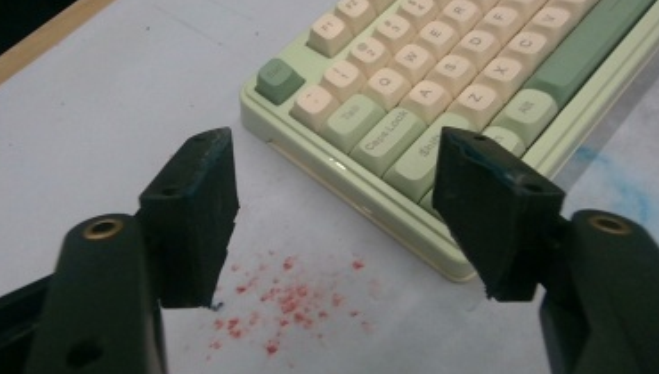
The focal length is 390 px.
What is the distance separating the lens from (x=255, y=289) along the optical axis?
0.573 ft

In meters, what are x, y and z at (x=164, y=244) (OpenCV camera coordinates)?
(-0.034, 0.012, 0.078)

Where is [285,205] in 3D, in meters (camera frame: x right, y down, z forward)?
(-0.022, 0.009, 0.194)

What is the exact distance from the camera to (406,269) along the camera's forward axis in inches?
6.52

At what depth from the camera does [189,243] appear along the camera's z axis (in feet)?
0.256

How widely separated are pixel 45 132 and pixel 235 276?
19.9cm

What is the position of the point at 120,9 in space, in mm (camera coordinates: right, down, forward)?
(-186, -157, 332)

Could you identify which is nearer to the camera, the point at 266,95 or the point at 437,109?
the point at 437,109

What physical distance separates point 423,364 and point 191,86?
0.217 meters

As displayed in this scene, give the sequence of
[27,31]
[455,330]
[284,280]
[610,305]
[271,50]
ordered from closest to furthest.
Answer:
[610,305]
[455,330]
[284,280]
[271,50]
[27,31]

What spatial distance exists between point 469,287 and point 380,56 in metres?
0.111

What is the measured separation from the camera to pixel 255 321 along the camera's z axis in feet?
0.550

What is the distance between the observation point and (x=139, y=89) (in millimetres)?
268

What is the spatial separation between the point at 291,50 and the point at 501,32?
10.4 centimetres

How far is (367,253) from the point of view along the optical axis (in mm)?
173

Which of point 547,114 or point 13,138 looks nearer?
point 547,114

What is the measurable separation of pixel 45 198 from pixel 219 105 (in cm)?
12.3

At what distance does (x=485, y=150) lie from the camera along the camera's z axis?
9.4 cm

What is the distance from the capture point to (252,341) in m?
0.163

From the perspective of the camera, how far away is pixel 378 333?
0.155 metres

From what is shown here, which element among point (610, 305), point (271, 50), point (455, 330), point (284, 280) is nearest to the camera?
point (610, 305)

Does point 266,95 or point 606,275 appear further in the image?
point 266,95

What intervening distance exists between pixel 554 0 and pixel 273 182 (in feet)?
0.531
